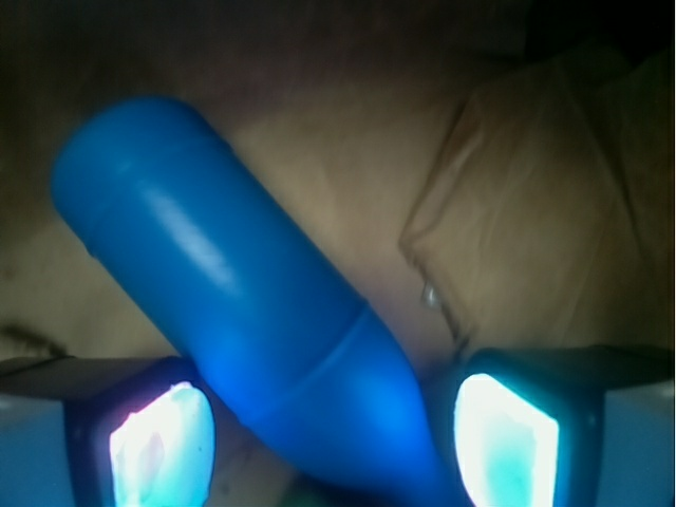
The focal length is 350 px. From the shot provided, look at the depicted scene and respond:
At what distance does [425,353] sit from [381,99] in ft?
0.213

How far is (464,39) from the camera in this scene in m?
0.083

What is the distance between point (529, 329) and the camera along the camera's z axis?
0.281 feet

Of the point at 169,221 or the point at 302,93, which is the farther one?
the point at 302,93

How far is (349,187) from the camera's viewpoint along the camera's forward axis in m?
0.088

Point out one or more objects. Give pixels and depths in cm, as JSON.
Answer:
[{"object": "smooth blue bottle", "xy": [255, 318], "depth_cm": 6.5}]

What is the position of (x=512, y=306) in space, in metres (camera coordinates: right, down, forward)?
(0.048, 0.012, 0.086)

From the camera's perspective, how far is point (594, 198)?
8.4 centimetres

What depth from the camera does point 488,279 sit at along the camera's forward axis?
87mm

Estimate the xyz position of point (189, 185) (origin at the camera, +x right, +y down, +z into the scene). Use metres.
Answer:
(-0.026, -0.014, 0.067)

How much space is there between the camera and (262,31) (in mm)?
81

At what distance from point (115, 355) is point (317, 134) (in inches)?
2.96

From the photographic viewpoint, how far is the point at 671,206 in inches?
2.97

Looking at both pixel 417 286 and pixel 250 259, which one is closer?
pixel 250 259

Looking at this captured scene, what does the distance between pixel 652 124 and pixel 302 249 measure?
0.087 metres

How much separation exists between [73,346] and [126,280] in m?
0.031

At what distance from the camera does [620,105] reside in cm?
7.5
